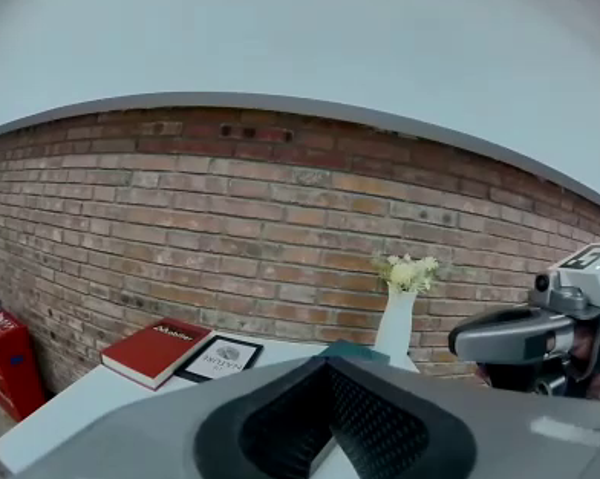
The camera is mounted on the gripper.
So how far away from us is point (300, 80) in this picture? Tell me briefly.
About 52.2 cm.
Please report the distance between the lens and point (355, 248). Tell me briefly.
Estimated at 68.0 cm.
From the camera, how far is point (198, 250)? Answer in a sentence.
That's 70.1 cm.
